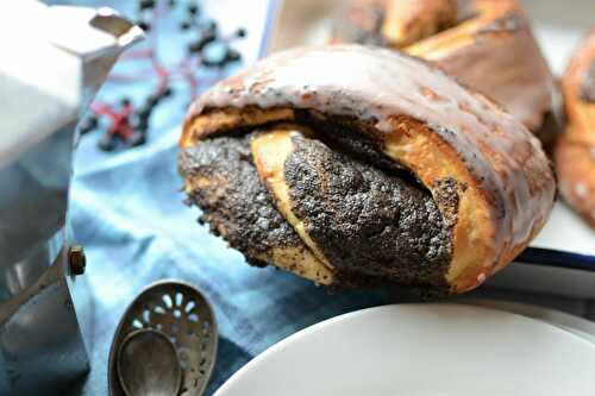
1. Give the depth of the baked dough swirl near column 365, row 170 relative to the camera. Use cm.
About 32.9 centimeters
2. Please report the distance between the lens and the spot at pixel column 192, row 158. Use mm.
About 346 millimeters
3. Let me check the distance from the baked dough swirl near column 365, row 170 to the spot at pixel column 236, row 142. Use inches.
About 1.6 inches
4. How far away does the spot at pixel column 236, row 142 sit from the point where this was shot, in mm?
About 345 millimeters
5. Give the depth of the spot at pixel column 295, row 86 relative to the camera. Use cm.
About 33.0 centimeters
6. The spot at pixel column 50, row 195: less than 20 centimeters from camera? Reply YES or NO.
NO
